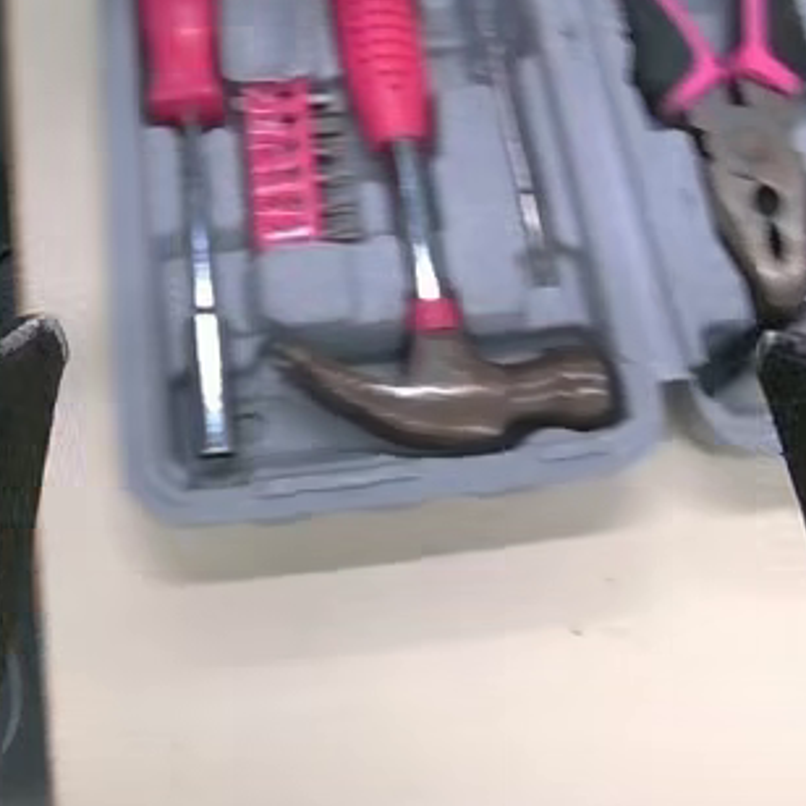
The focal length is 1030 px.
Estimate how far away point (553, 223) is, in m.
0.243
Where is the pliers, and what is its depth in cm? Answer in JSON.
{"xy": [741, 100], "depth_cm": 25.6}
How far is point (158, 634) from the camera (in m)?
0.222
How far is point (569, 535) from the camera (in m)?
0.233
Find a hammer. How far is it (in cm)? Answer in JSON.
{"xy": [456, 401], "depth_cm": 22.2}
